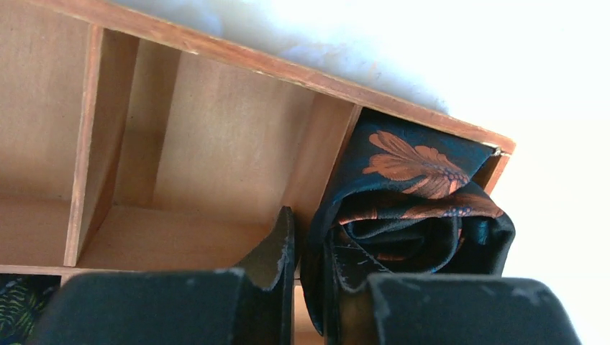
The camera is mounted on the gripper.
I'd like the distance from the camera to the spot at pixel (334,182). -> 11.7 cm.
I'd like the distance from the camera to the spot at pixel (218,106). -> 14.8 cm.
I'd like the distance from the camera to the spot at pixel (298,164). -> 16.0 cm.
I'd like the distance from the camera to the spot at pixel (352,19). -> 15.1 cm.
